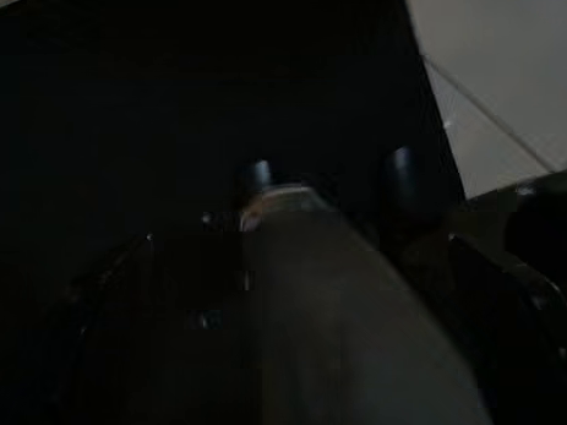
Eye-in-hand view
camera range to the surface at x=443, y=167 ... 65.8 centimeters
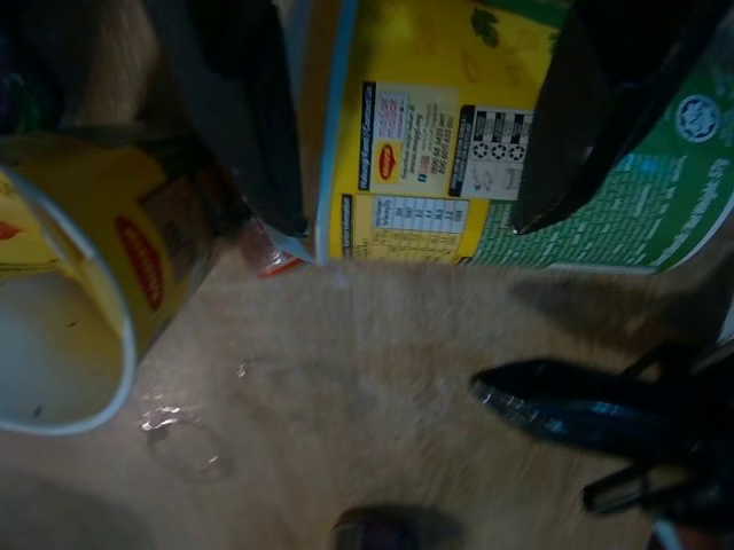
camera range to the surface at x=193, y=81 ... 6.4 centimeters
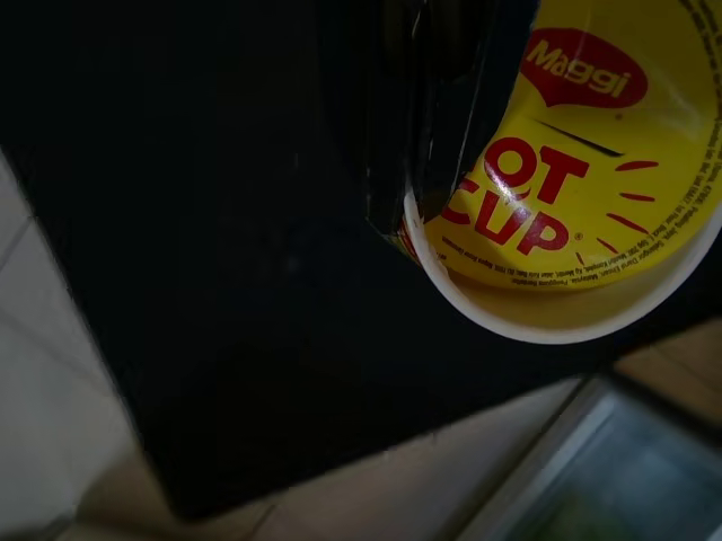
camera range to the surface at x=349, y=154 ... 7.9 centimeters
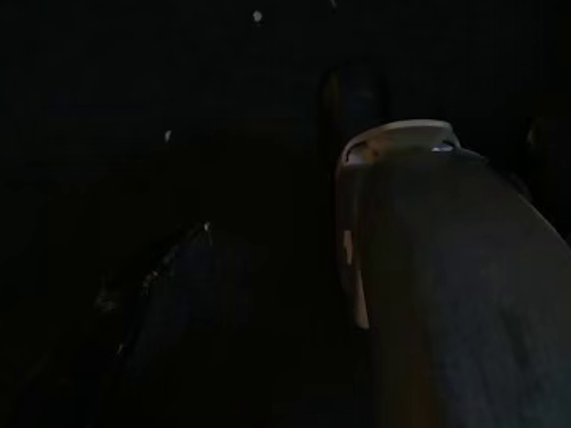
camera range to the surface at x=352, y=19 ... 56.5 centimeters
